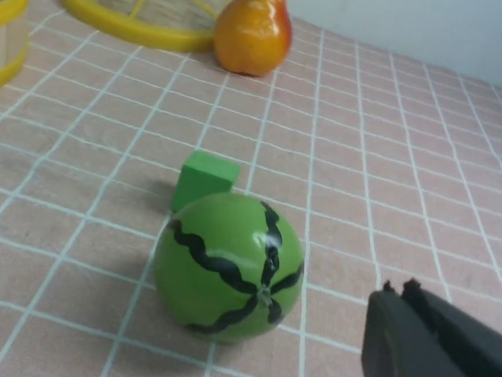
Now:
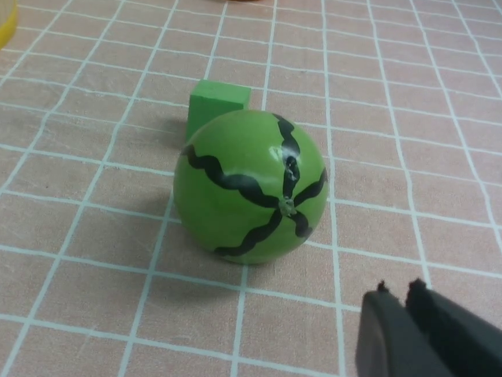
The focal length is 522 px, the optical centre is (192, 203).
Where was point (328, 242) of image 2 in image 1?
[296, 326]
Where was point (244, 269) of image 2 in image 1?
[212, 345]
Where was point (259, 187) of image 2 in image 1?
[239, 272]
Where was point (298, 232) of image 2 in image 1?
[270, 320]
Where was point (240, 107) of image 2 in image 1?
[229, 184]
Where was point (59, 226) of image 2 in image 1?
[34, 277]
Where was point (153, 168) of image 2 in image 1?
[134, 229]
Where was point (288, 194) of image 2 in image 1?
[265, 283]
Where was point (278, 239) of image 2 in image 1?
[251, 324]
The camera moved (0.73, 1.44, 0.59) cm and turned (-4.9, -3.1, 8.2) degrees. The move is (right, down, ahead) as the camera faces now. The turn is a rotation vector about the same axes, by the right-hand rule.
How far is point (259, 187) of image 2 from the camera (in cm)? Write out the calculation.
Match in image 1: (239, 272)
Lens distortion: small
Corrected for the turn = (239, 272) rotated by (4.9, 3.1, -8.2) degrees = (273, 218)
Parallax in y = 218 - 187 = 31 px
Pixels from centre = 218 - 203 = 15 px
Depth = (focal length · move down - pixels from centre · move ahead) / parallax = (522 · 1.44 - 15 · 0.59) / 31 = (751.68 - 8.85) / 31 = 742.83 / 31 = 24.0 cm
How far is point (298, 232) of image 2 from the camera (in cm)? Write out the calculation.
Match in image 1: (270, 320)
Lens distortion: small
Corrected for the turn = (270, 320) rotated by (4.9, 3.1, -8.2) degrees = (310, 261)
Parallax in y = 261 - 232 = 29 px
Pixels from centre = 261 - 203 = 58 px
Depth = (focal length · move down - pixels from centre · move ahead) / parallax = (522 · 1.44 - 58 · 0.59) / 29 = (751.68 - 34.22) / 29 = 717.46 / 29 = 24.7 cm
